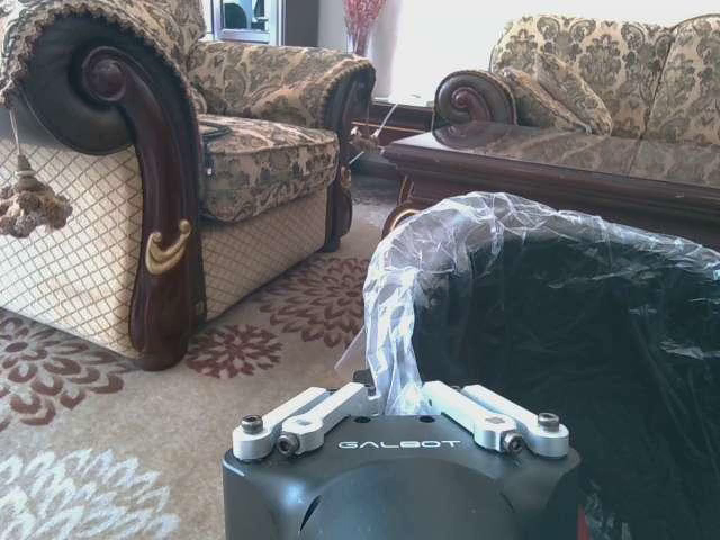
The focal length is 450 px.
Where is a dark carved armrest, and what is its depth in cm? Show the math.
Pixel: (470, 96)
Edge pixels: (437, 97), (512, 97)
Size in pixels = 512 − 437 = 75 px
Real size ≈ 29.7 cm
Distance = focal length × real size / size in pixels = 450 × 29.7 / 75 = 178.2 cm
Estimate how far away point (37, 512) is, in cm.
63.5
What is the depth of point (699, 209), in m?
0.56
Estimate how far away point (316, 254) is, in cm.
161.6
